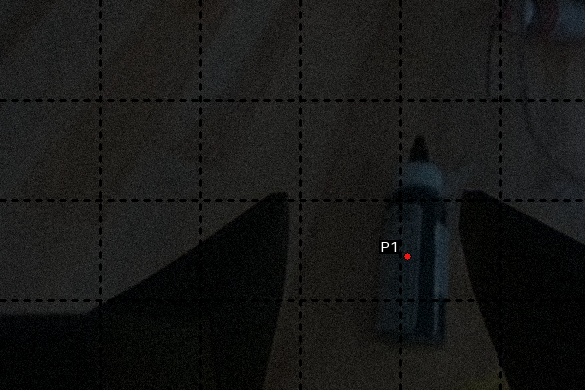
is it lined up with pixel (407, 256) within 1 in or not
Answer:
No.
